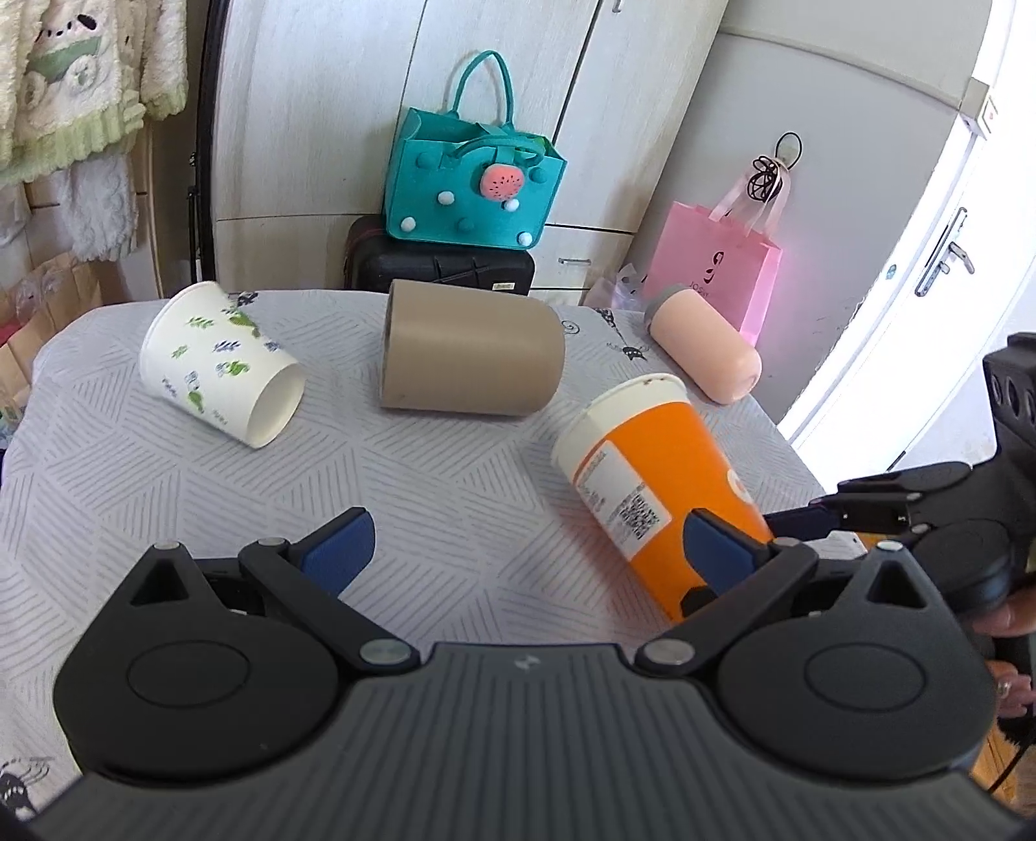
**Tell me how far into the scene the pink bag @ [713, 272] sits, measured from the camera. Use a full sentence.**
In camera coordinates, the pink bag @ [713, 272] has a depth of 37.8 in.

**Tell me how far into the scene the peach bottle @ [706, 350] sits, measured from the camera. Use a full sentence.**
In camera coordinates, the peach bottle @ [706, 350] has a depth of 15.8 in.

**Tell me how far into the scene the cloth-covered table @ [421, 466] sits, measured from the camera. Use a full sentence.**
In camera coordinates, the cloth-covered table @ [421, 466] has a depth of 10.6 in.

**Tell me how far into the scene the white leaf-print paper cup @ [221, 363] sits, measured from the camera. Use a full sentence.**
In camera coordinates, the white leaf-print paper cup @ [221, 363] has a depth of 8.2 in.

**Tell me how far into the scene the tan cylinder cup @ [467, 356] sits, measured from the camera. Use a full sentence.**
In camera coordinates, the tan cylinder cup @ [467, 356] has a depth of 10.6 in.

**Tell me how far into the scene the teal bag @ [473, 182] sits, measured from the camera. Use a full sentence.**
In camera coordinates, the teal bag @ [473, 182] has a depth of 29.9 in.

